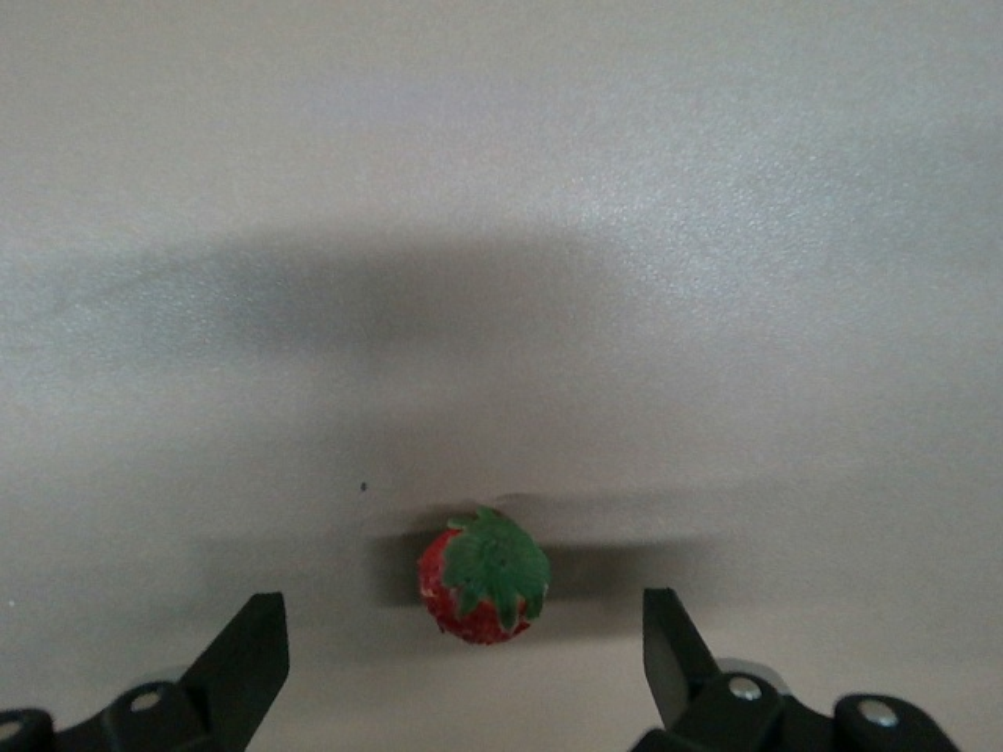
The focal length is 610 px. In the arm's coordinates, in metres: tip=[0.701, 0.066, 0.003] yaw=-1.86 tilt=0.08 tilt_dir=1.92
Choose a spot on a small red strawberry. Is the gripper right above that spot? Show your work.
Small red strawberry: pixel (481, 572)
Going straight down, the gripper lands at: (465, 599)
Gap right in the picture ≈ 0.005 m
Gap up in the picture ≈ 0.014 m
Picture right, in the arm's axes = (cos(yaw), sin(yaw)) = (cos(-1.86), sin(-1.86)) = (-0.285, -0.958)
Picture up, in the arm's axes = (-sin(yaw), cos(yaw)) = (0.958, -0.285)
Move = gap right × picture right + gap up × picture up = 0.005 × (-0.285, -0.958) + 0.014 × (0.958, -0.285) = (0.012, -0.009) m
Goal = tip + move = (0.701, 0.066) + (0.012, -0.009) = (0.713, 0.057) m
Length of the move = √(0.012² + (-0.009)²) = 0.015 m
Lined up (within 0.02 m)? 0.015 < 0.02, so yes
